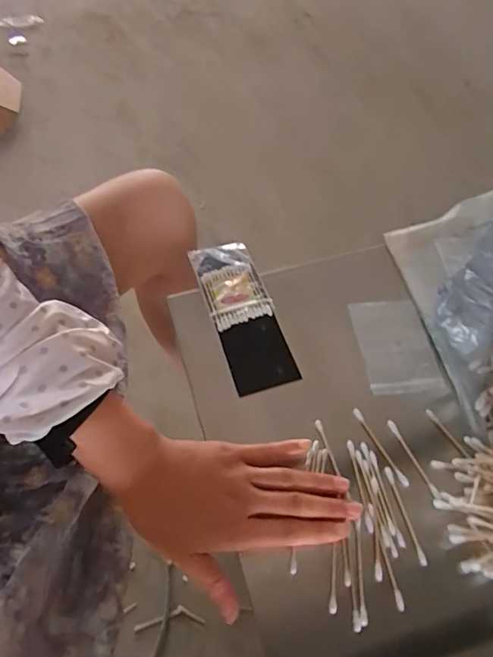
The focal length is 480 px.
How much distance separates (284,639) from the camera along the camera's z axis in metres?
0.380

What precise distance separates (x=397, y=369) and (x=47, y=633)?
34.9 centimetres

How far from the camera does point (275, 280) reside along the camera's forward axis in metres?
0.508

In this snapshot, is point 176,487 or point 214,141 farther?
point 214,141

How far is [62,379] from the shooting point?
0.288 m

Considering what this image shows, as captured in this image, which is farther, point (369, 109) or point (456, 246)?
point (369, 109)

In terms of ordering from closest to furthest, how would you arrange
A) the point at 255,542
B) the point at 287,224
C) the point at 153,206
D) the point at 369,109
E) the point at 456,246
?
the point at 255,542
the point at 456,246
the point at 153,206
the point at 287,224
the point at 369,109

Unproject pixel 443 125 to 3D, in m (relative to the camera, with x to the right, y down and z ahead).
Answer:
(0.713, -0.735, 1.724)

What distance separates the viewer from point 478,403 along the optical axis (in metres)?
0.389

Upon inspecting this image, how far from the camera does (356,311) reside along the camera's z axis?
1.583 ft

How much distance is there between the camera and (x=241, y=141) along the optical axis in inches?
64.88

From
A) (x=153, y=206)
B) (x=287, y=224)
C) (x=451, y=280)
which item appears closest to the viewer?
(x=451, y=280)

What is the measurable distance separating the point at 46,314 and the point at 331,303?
0.284 metres

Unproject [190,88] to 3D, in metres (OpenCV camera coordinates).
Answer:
(-0.201, -0.867, 1.720)

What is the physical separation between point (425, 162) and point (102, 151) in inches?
44.44

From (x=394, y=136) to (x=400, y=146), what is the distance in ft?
0.125

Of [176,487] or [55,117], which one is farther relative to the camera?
[55,117]

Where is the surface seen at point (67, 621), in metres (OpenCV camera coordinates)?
(-0.130, 0.213, 0.347)

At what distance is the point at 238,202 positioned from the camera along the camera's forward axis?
5.143 ft

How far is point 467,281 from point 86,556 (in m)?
0.376

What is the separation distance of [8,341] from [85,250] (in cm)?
21.5

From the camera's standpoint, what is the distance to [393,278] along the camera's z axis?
0.503 meters

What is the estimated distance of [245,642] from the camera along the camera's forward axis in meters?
0.740
